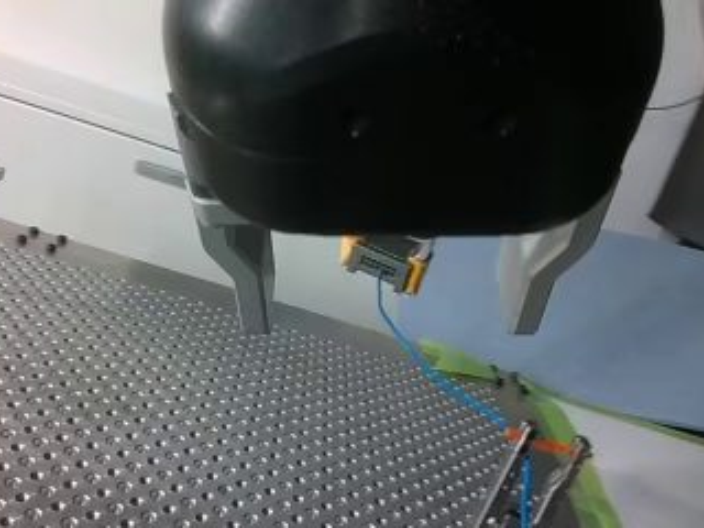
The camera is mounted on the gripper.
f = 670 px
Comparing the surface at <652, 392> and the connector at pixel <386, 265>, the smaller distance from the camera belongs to the connector at pixel <386, 265>.
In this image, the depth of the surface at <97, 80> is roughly 52.4 inches.
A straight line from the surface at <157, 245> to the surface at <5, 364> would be 28.6 inches long.
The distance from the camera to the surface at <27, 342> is 20.3 inches.
